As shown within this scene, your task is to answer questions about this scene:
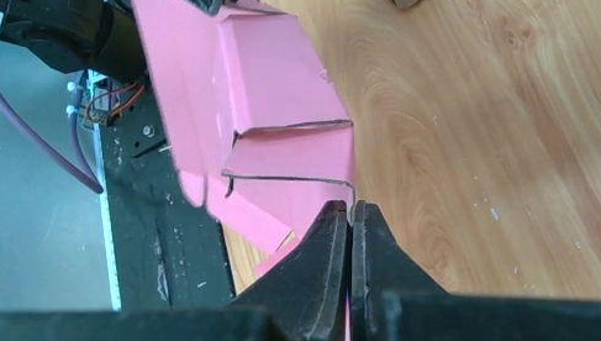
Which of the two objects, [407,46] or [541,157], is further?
[407,46]

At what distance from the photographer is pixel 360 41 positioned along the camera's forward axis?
1.371ft

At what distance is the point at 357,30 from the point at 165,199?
0.741 feet

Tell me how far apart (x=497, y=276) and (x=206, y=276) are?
0.235 m

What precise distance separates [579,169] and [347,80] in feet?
0.605

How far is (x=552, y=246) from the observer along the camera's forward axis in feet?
1.029

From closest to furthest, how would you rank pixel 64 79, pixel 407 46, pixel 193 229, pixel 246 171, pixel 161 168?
pixel 246 171, pixel 407 46, pixel 193 229, pixel 161 168, pixel 64 79

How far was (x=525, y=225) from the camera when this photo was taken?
12.79 inches

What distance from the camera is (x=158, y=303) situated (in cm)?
46.4

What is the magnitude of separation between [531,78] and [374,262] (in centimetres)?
29.2

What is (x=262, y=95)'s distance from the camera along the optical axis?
0.153 meters

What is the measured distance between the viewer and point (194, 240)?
46.3 cm

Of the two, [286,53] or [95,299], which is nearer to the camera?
[286,53]

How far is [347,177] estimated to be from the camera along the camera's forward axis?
15.2cm

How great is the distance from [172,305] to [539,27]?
359mm

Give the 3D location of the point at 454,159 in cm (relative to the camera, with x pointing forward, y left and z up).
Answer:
(35.8, -10.7, 0.7)

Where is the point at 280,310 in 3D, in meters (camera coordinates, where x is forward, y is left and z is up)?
(0.078, 0.003, -0.020)

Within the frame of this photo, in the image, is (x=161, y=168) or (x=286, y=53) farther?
(x=161, y=168)

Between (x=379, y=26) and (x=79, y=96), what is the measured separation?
34.1 centimetres

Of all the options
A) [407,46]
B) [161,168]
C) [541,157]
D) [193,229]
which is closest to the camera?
[541,157]

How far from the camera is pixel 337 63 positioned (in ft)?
1.395

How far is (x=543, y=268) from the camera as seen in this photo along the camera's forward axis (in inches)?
12.37

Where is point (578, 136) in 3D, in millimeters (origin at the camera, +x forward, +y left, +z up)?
(318, -175, 21)
